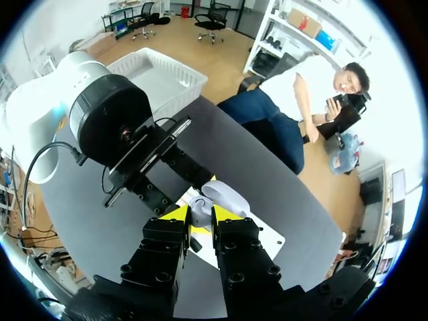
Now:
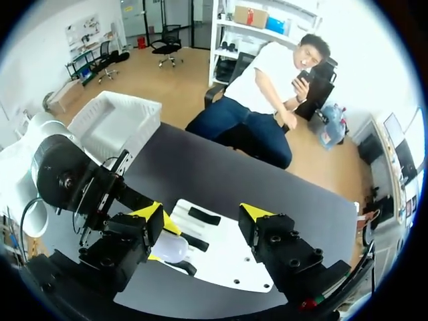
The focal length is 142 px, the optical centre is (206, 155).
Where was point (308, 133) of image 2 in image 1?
[322, 151]
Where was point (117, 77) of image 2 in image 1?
[153, 39]
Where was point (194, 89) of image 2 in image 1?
[227, 71]
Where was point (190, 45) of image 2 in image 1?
[233, 28]
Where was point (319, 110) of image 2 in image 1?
[339, 133]
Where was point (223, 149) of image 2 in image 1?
[251, 138]
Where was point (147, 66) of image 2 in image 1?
[186, 36]
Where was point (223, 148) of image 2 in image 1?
[251, 137]
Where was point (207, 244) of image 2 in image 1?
hidden
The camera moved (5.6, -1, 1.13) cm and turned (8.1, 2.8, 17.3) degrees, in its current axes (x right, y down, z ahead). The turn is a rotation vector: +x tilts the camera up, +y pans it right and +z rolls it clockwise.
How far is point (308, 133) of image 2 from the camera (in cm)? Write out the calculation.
In image 1: (322, 151)
Lens distortion: too large to triangulate
Depth ≈ 151.2 cm
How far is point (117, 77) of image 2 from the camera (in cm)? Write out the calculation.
In image 1: (153, 39)
Lens distortion: too large to triangulate
Depth ≈ 212.8 cm
